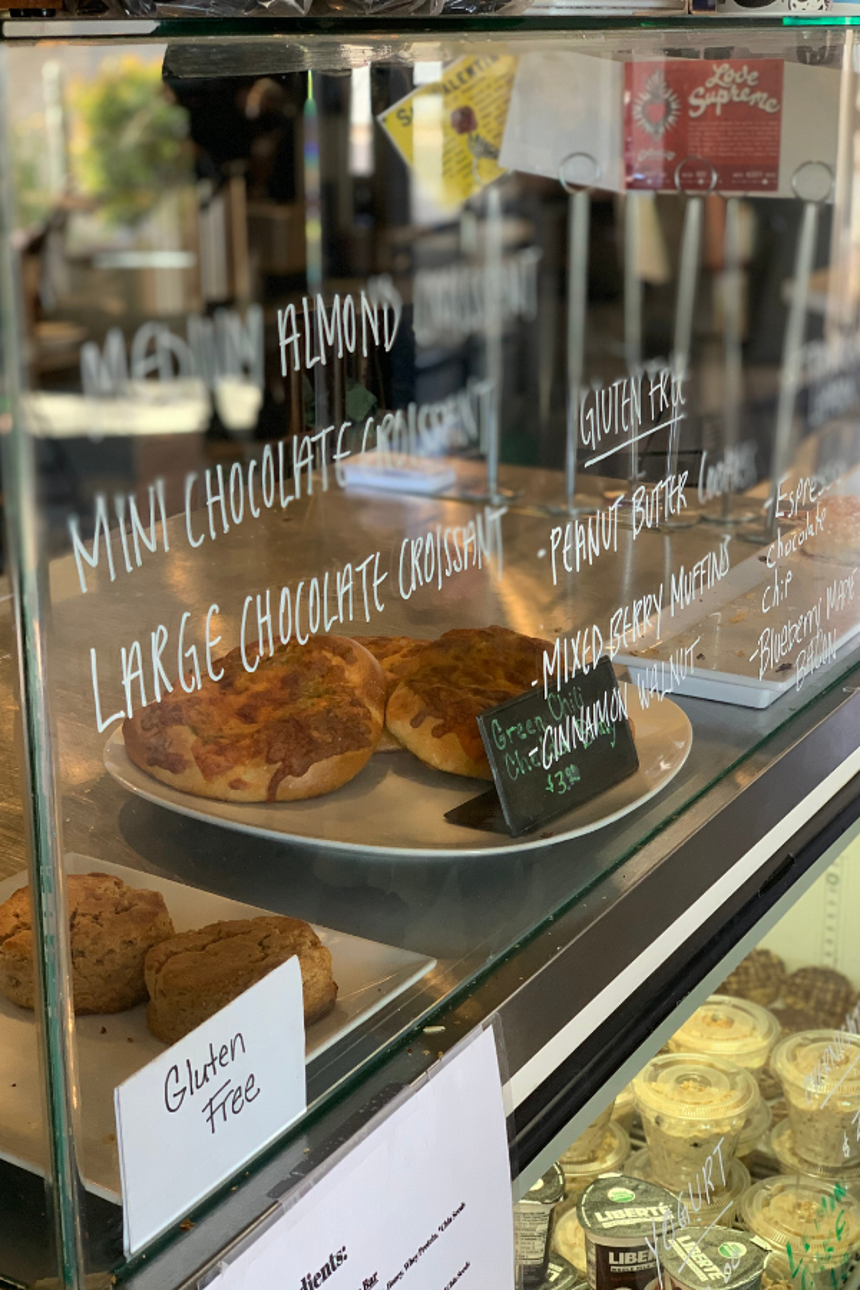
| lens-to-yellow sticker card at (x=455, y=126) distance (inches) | 50.9 |
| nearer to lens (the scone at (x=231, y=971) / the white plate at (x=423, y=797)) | scone |
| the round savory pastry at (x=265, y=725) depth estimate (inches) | 39.9 |
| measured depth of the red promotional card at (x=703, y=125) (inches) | 59.4 |
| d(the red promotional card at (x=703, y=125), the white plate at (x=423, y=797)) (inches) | 24.6 |
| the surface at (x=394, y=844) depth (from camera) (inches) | 42.2 |
